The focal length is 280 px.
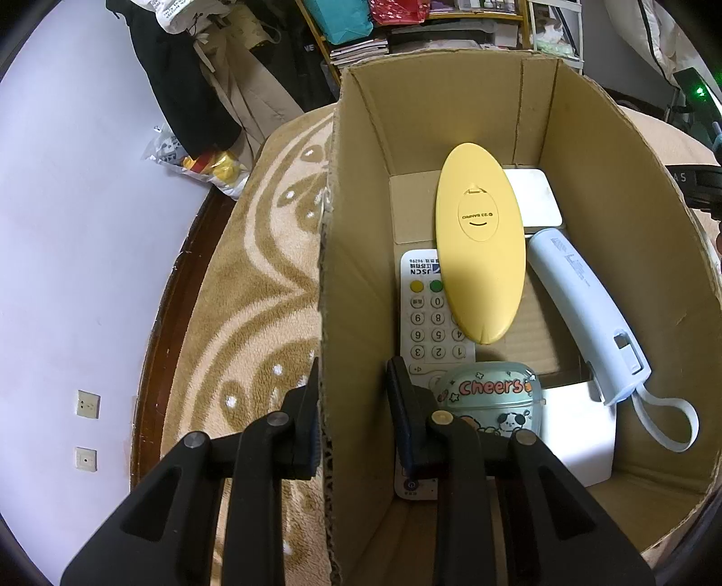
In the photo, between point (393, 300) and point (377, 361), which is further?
point (393, 300)

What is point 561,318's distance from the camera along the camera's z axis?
13.9 cm

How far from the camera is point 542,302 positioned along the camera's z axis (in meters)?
0.147

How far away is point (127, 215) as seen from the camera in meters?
0.665

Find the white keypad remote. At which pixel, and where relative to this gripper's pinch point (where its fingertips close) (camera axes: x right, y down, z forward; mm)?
(431, 325), offset (41, -18, 17)

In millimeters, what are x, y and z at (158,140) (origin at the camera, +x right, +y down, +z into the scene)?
(-669, -519, 650)

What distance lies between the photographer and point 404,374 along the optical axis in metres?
0.100

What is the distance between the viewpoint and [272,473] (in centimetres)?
5.6

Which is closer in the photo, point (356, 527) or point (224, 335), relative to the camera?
point (356, 527)

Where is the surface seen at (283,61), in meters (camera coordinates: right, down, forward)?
(-0.255, -0.808, 0.684)

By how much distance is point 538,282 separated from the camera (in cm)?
15.1

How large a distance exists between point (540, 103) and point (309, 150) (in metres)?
0.269

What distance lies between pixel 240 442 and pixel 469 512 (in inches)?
2.38

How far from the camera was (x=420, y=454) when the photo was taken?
0.066 metres

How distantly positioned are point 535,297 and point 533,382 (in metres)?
0.067

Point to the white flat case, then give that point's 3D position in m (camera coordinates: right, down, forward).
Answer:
(535, 201), at (0.120, -0.063, 0.152)

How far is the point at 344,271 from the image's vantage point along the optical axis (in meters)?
0.088

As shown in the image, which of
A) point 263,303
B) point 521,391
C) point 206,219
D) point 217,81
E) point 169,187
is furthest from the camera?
point 206,219

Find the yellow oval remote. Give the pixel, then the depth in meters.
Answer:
[481,257], 0.143 meters

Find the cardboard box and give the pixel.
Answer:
(600, 149)

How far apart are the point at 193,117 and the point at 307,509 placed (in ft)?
3.084
